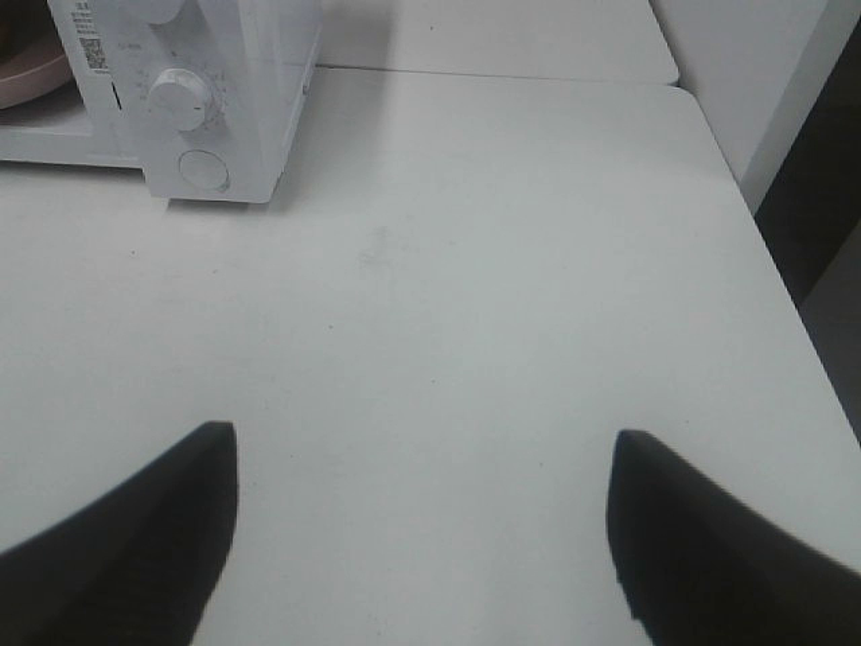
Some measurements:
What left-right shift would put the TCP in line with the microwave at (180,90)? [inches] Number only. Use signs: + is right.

-6.1

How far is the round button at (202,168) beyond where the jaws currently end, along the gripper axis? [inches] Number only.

15.9

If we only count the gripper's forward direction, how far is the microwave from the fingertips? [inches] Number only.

14.2

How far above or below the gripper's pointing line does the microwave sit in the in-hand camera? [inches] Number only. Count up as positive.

1.6

